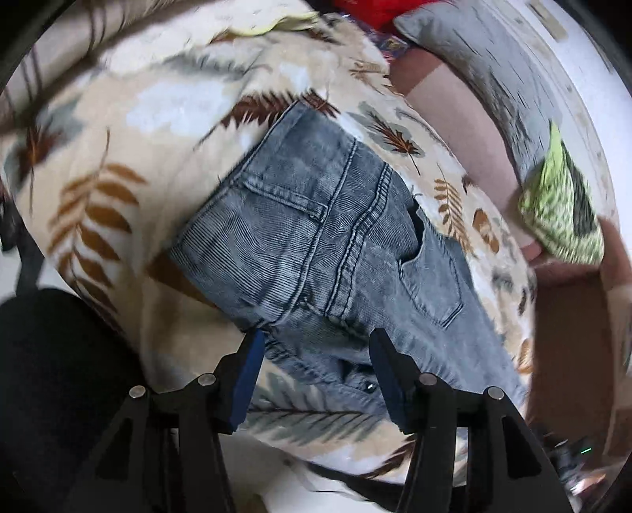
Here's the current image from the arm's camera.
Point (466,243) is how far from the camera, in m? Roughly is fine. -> Around 0.35 meters
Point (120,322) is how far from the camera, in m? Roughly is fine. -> Around 0.11 meters
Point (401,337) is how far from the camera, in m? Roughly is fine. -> Around 0.16 meters
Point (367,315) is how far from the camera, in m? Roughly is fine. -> Around 0.14 meters
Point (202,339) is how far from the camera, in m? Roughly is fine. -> Around 0.13 meters
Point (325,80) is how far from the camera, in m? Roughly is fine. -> Around 0.25 meters
